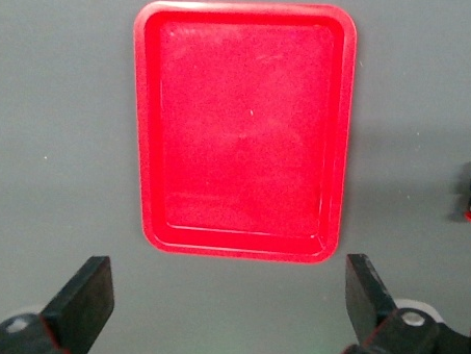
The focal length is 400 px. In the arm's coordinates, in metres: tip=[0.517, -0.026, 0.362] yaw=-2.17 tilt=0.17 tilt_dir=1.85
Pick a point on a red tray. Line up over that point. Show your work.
Red tray: pixel (244, 83)
Where the gripper would land: (278, 115)
Gap right in the image ≈ -0.042 m
Gap up in the image ≈ 0.043 m
Image right, in the arm's axes = (cos(yaw), sin(yaw)) = (cos(-2.17), sin(-2.17)) = (-0.564, -0.826)
Image up, in the arm's axes = (-sin(yaw), cos(yaw)) = (0.826, -0.564)
Move = gap right × image right + gap up × image up = -0.042 × (-0.564, -0.826) + 0.043 × (0.826, -0.564) = (0.059, 0.010) m
Target = tip + move = (0.517, -0.026) + (0.059, 0.010) = (0.576, -0.016) m
Distance to move = √(0.059² + 0.010²) = 0.060 m
Lined up to begin with (within 0.02 m)? 0.060 ≥ 0.02, so no
